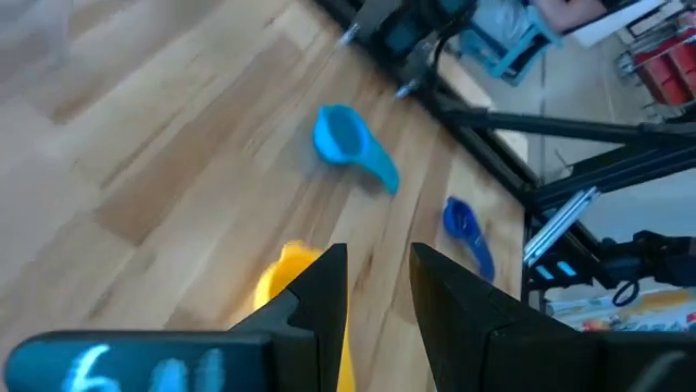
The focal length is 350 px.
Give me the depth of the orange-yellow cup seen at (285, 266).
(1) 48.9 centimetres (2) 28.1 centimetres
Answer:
2
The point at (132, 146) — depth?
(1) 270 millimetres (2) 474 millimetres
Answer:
1
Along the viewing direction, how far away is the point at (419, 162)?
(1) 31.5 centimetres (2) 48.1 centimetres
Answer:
2
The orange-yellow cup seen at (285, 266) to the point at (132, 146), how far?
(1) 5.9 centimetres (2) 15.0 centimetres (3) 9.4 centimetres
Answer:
2
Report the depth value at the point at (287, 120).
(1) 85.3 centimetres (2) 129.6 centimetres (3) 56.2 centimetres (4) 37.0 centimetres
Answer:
4
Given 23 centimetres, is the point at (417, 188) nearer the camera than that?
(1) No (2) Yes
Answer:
1
